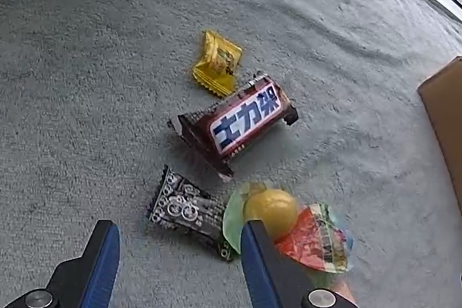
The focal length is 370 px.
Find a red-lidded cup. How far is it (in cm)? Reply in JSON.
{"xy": [317, 246], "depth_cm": 17.5}
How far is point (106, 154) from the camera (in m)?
0.171
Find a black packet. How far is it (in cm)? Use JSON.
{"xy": [187, 210], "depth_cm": 16.4}
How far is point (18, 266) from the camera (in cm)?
13.4
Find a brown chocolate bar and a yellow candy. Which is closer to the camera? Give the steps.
Brown chocolate bar: at (237, 121), depth ≈ 18.5 cm
Yellow candy: at (217, 57), depth ≈ 21.2 cm
Compare the depths: 18.5 < 21.2
Closer to the camera: brown chocolate bar
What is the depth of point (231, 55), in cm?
22.1
